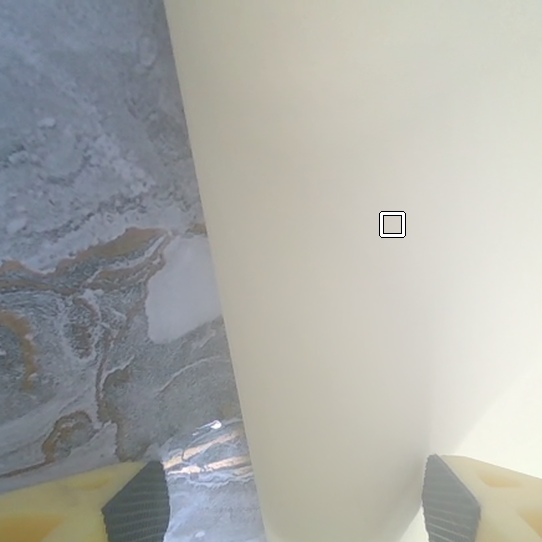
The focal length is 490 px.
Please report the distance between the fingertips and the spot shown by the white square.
5.2cm in a straight line.

